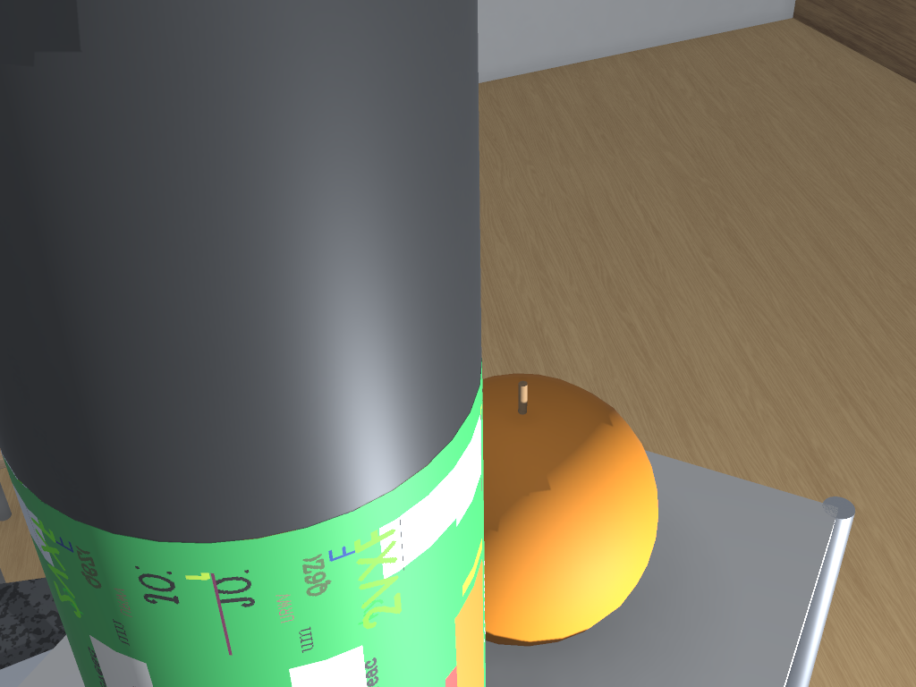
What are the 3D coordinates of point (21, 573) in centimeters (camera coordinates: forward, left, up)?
(197.8, 76.4, -40.3)

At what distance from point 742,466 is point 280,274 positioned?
209.8 centimetres

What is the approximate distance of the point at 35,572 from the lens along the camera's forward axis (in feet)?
6.49

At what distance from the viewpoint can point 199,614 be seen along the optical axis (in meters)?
0.18

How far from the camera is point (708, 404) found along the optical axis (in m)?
2.30

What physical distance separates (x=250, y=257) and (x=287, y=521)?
48mm

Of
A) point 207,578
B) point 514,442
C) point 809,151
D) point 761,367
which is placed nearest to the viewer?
point 207,578

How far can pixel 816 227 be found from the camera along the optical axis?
283.6 cm

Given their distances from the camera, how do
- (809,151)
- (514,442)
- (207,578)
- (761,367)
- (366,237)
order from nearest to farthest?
(366,237), (207,578), (514,442), (761,367), (809,151)

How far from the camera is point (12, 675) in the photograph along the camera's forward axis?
1.04 meters

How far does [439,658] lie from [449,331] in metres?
0.07

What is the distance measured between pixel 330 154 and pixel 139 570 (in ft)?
0.26

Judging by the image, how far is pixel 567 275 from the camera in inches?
105.91

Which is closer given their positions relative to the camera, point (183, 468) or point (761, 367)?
point (183, 468)

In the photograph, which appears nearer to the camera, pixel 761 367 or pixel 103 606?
pixel 103 606

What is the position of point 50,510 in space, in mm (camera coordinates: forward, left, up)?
(182, 66, -27)

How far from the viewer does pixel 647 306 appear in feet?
8.47

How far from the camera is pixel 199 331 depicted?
0.494 feet

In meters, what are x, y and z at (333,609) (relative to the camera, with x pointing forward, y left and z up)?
(0.190, 0.021, -0.045)

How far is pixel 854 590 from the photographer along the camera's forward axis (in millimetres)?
1908

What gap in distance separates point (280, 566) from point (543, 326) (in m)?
2.36

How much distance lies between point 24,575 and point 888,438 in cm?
162.9

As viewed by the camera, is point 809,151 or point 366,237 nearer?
point 366,237
